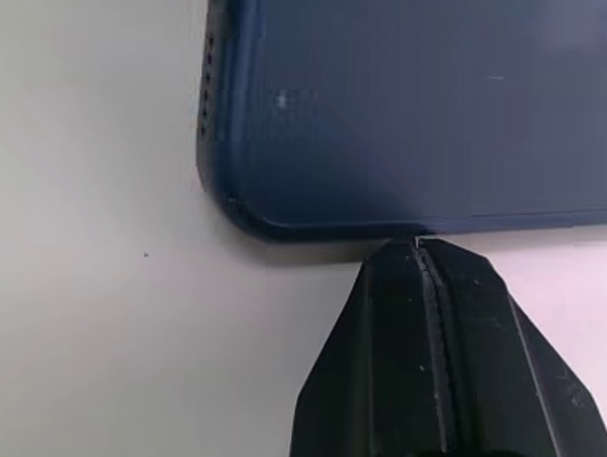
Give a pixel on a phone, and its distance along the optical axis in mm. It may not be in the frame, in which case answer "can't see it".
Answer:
(498,40), 89 millimetres
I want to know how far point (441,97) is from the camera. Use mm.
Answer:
Approximately 89 millimetres.
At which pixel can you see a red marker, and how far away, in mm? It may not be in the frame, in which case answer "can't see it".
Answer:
can't see it
